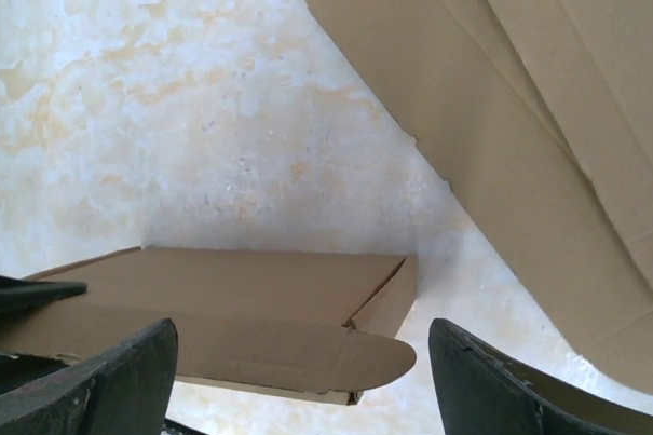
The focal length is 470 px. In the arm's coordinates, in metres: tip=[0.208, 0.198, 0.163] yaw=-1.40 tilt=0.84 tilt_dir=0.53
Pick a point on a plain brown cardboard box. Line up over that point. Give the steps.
Plain brown cardboard box: pixel (287, 317)
Going straight down, the gripper lands at: (332, 310)
Error right in the picture ≈ -0.016 m
Error up in the picture ≈ -0.003 m
Picture right, in the arm's axes = (cos(yaw), sin(yaw)) = (cos(-1.40), sin(-1.40)) = (0.170, -0.985)
Picture up, in the arm's axes = (-sin(yaw), cos(yaw)) = (0.985, 0.170)
Move = error right × picture right + error up × picture up = -0.016 × (0.170, -0.985) + (-0.003) × (0.985, 0.170) = (-0.006, 0.015) m
Target = tip + move = (0.208, 0.198) + (-0.006, 0.015) = (0.202, 0.213) m
Length of the move = √((-0.006)² + 0.015²) = 0.016 m
Already lined up (within 0.02 m)? 0.016 < 0.02, so yes
